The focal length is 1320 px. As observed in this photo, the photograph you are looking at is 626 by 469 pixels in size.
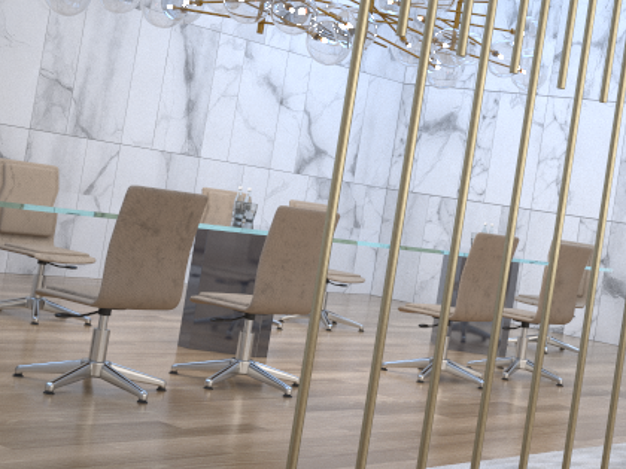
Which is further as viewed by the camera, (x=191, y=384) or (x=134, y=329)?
(x=134, y=329)

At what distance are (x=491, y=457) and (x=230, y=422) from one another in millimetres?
1201

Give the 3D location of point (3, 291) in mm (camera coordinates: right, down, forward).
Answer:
(-2288, 411, 10311)

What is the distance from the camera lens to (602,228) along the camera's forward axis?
148 inches

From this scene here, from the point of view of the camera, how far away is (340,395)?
7399 millimetres

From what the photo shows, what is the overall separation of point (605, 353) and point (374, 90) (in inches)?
174

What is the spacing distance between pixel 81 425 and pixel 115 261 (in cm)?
89

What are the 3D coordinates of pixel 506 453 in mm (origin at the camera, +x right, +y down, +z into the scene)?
(916, 1039, 6279)

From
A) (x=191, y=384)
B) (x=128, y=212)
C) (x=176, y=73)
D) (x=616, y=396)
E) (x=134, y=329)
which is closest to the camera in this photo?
(x=616, y=396)

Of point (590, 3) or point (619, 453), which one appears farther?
point (619, 453)

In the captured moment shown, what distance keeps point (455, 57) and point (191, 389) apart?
3453 mm

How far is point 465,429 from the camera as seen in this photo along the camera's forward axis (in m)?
6.81

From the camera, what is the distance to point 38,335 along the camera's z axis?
26.7 feet

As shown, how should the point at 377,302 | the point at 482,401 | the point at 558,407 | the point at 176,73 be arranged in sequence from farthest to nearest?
the point at 377,302, the point at 176,73, the point at 558,407, the point at 482,401

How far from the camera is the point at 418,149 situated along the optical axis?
15.2m

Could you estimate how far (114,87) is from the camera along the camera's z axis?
40.3 ft

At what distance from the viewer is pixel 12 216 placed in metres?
9.00

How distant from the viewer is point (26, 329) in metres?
8.32

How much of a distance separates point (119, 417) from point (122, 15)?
22.9ft

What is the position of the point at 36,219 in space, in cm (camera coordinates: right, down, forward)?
(-183, -11, 915)

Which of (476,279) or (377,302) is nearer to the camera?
(476,279)

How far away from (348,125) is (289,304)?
4332 mm

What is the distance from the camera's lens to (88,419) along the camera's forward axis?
19.0 feet
